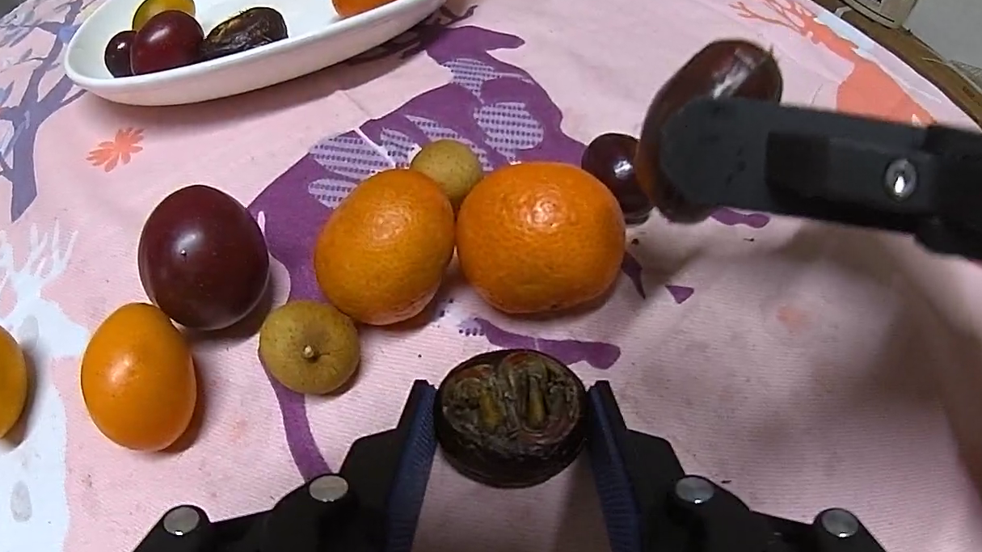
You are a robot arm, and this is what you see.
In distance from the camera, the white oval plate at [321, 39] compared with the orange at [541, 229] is farther.
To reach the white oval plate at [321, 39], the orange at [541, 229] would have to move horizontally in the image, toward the left.
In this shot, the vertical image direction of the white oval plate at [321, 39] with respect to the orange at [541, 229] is up.
